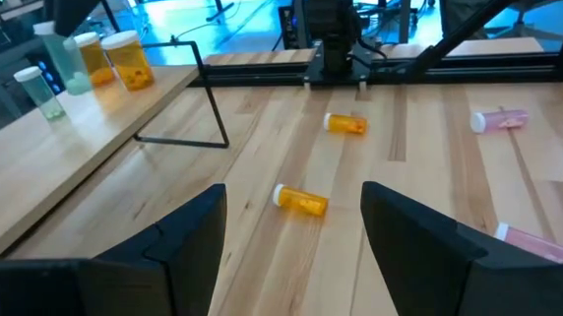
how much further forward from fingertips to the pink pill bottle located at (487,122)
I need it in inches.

Approximately 12.8 inches.

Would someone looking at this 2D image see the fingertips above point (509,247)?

Yes.

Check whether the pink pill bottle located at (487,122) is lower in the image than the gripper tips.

No.

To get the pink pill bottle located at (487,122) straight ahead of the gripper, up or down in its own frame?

It's down.

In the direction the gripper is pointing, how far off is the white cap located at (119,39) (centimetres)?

About 31.1 centimetres.

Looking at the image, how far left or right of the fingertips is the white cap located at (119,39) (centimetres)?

18.9 centimetres to the left, more or less.

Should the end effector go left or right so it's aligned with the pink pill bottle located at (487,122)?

I'd say right.

